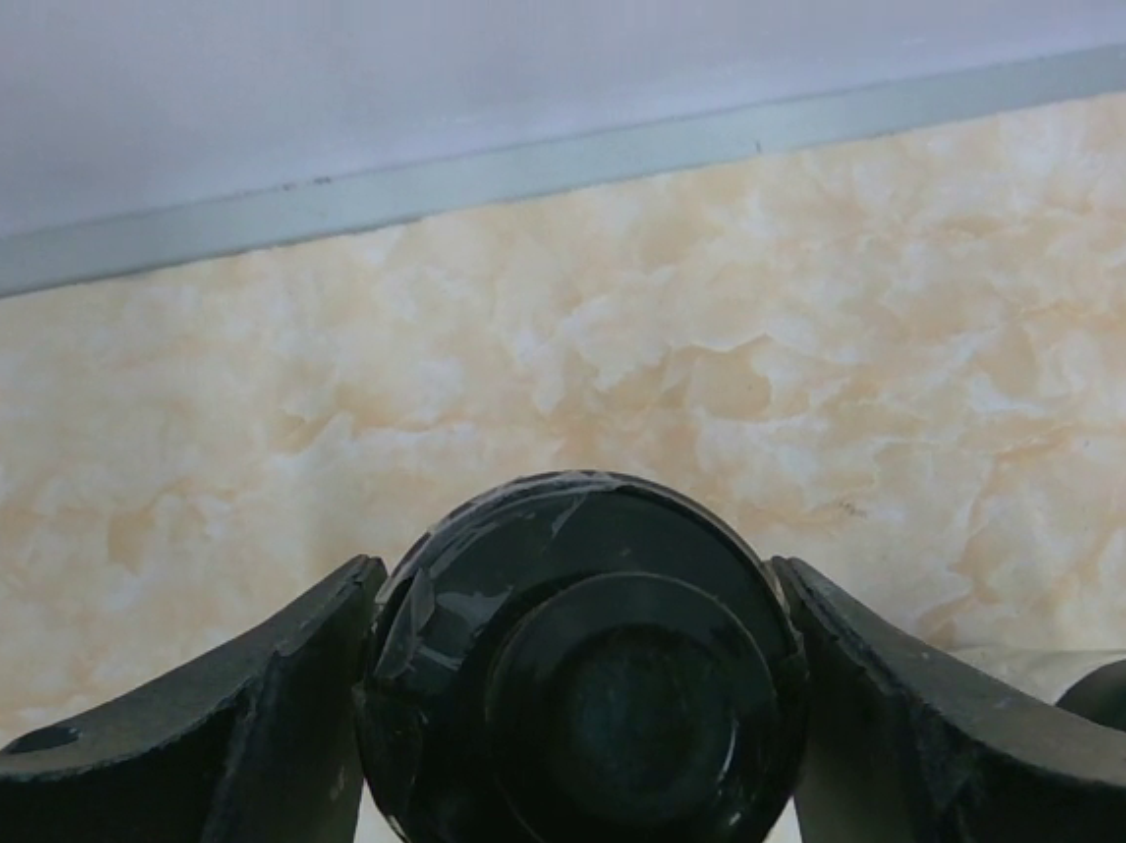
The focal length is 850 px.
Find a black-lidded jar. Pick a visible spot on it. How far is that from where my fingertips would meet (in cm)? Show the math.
Where the fingertips would meet: at (577, 582), depth ≈ 14.9 cm
Black-lidded jar: at (584, 692), depth ≈ 10.1 cm
Forward = object depth − fingertip depth = 10.1 − 14.9 = -4.8 cm
Right of the fingertips ≈ 0.1 cm
Down from the fingertips ≈ 0.7 cm
Distance = √(forward² + right² + down²) = √((-4.8)² + 0.1² + 0.7²) = 4.9 cm
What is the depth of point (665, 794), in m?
0.10
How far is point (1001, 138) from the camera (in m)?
0.31
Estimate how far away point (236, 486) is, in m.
0.28
